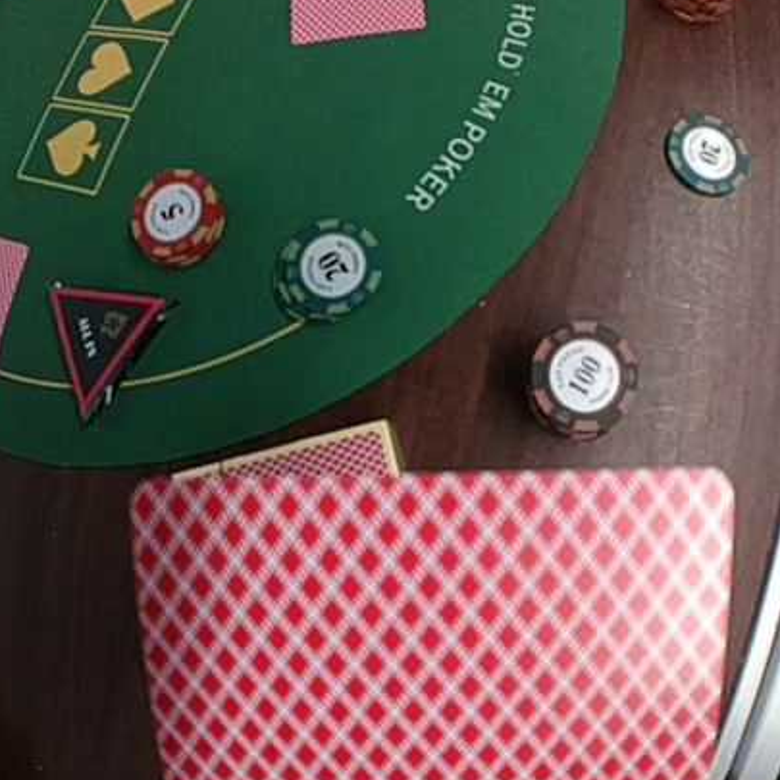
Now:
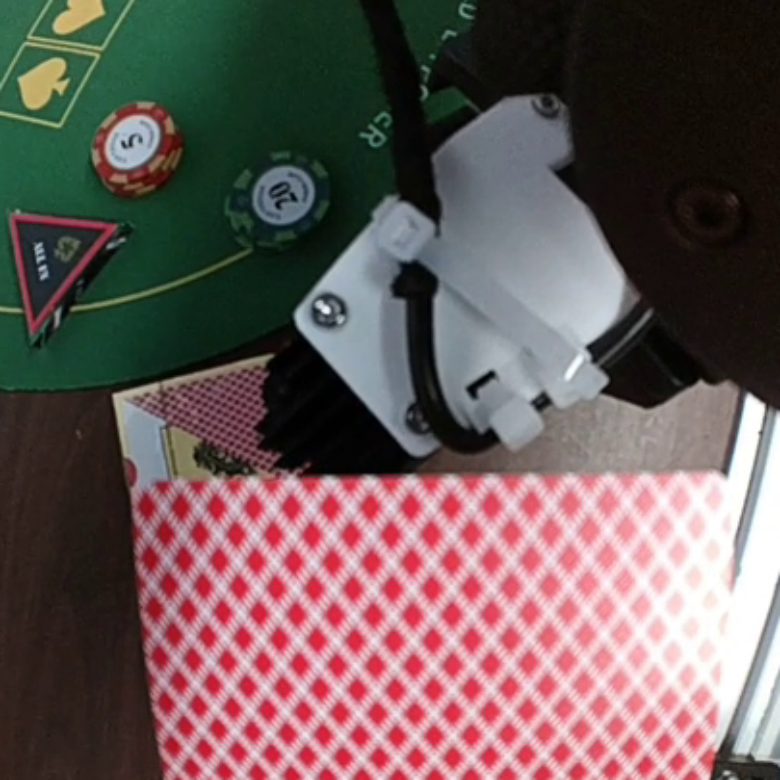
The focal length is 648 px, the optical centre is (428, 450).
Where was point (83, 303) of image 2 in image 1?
[134, 378]
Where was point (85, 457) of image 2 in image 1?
hidden
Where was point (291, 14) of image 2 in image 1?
[326, 69]
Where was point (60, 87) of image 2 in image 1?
[92, 152]
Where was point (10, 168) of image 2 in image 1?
[46, 238]
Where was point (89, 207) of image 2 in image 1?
[133, 279]
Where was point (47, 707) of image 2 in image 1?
[118, 770]
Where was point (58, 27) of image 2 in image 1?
[84, 87]
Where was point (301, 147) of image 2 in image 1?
[348, 214]
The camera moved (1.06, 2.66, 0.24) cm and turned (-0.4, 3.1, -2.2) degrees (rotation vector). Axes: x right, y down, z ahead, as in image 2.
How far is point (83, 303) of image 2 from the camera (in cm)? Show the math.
In image 1: (134, 378)
Lens distortion: too large to triangulate
Depth ≈ 25.5 cm
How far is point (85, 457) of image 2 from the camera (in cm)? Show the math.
In image 1: hidden, so can't triangulate
Depth ≈ 26.0 cm
